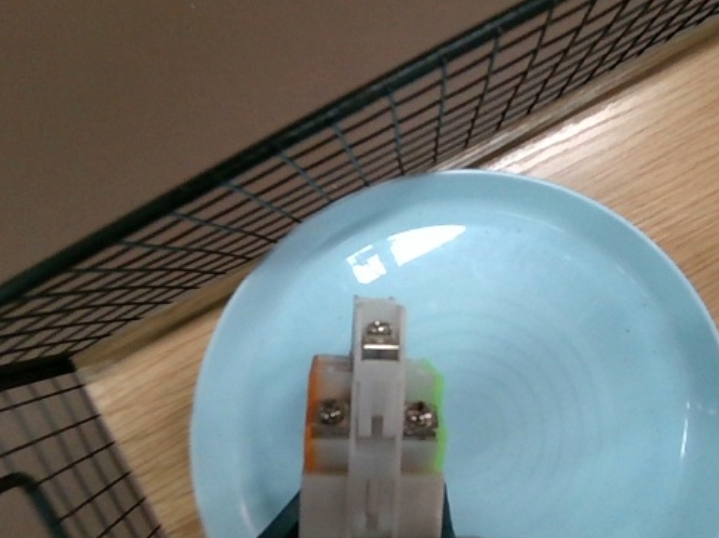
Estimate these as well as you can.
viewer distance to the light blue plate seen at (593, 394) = 20.2 cm
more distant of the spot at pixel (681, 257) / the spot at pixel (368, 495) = the spot at pixel (681, 257)
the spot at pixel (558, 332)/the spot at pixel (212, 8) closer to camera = the spot at pixel (558, 332)
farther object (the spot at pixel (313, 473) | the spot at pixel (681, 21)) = the spot at pixel (681, 21)
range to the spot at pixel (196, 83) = 38.5 cm
